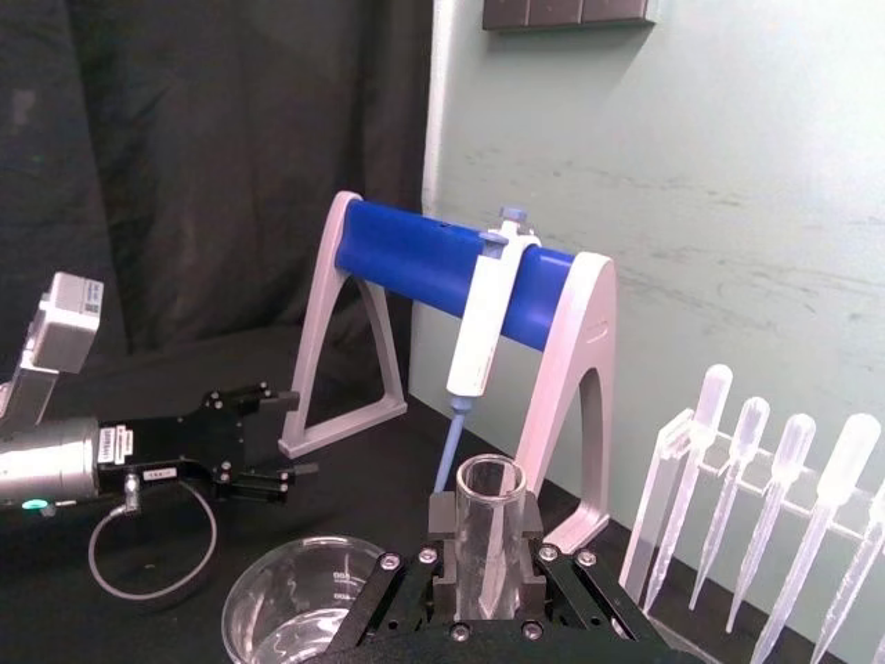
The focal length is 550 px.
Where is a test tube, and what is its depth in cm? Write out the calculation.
Location: (490, 483)
Endpoints: (456, 536), (520, 537)
Apparent span = sqrt((520 - 456)^2 + (537 - 536)^2) = 64 px
Actual span ≈ 1.6 cm
Depth = focal length * actual span / apparent span = 550 * 1.6 / 64 = 13.8 cm
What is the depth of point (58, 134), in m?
0.63
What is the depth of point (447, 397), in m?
1.13
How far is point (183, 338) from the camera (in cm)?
82.0
